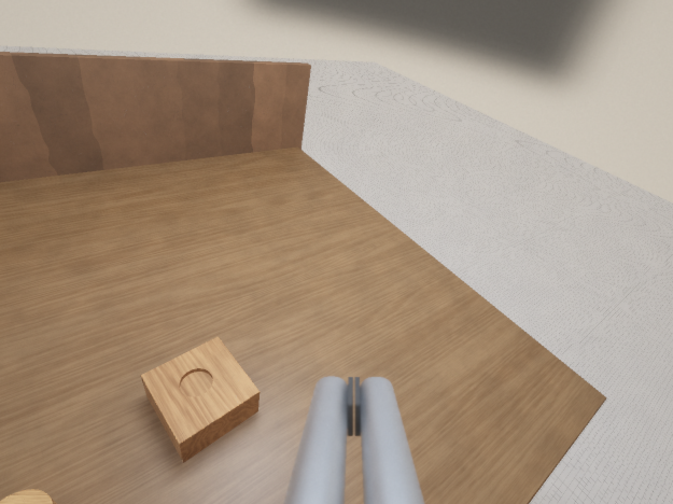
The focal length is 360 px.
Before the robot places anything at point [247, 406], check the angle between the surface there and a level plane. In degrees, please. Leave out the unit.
89
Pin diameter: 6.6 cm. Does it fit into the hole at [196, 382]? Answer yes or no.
no
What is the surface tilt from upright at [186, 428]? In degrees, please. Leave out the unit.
90
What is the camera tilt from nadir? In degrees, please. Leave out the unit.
52
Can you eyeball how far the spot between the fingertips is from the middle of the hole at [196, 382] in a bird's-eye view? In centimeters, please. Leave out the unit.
20.0
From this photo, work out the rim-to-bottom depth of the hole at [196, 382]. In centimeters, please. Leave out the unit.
0.6
